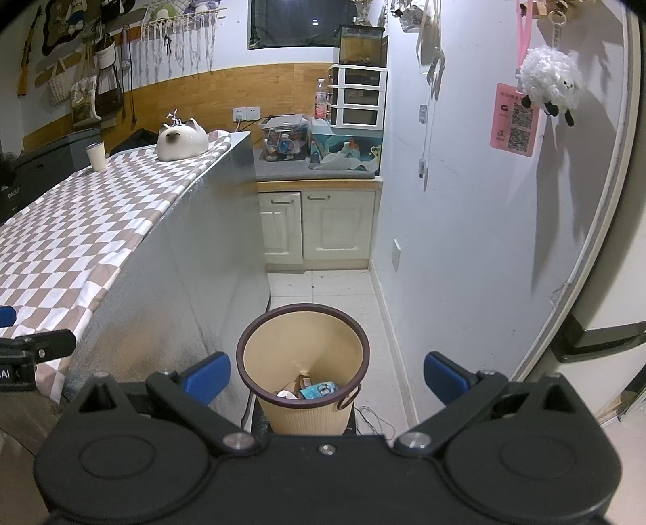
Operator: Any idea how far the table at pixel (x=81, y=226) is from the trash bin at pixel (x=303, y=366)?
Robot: 611 mm
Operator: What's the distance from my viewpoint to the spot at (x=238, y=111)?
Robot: 1569 mm
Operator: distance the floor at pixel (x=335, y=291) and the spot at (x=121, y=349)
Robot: 1206 mm
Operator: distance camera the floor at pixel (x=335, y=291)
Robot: 1476 mm
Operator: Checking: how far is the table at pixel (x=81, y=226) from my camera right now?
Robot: 434 mm
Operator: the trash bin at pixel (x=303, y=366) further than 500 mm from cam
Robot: yes
